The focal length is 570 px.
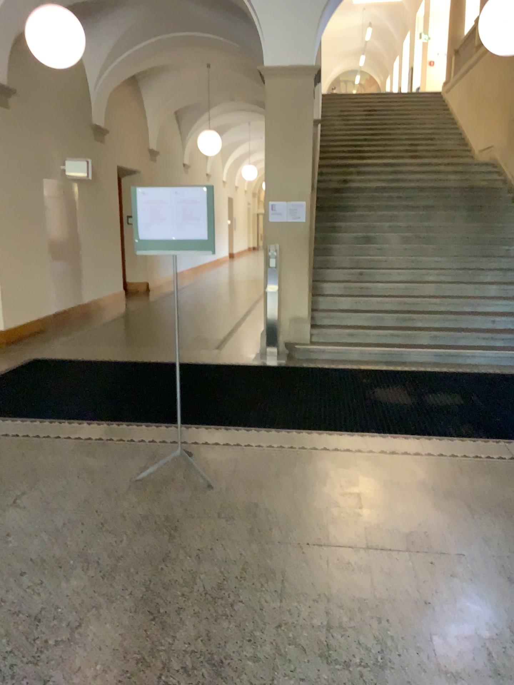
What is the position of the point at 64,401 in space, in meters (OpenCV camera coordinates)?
(-1.62, 0.56, 4.85)

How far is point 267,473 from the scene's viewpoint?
3658mm

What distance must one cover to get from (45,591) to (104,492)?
0.93 meters

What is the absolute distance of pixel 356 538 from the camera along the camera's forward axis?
9.57 ft

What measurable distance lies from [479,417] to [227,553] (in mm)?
2677

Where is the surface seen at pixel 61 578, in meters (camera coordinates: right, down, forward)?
(-0.87, 1.09, 2.57)

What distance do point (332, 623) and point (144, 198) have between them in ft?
7.94

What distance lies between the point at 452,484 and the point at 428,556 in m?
0.84

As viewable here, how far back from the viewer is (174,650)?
7.09 feet

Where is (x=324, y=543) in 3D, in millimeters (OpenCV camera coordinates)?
(341, 1044, 2871)

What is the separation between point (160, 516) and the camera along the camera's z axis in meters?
3.12

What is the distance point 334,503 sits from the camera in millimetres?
3277

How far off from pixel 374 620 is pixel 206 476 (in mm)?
1536

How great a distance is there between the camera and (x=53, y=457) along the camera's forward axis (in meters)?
3.88

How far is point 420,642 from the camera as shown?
7.24ft

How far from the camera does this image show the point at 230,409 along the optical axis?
4730mm

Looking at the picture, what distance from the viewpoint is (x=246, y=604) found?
7.91ft
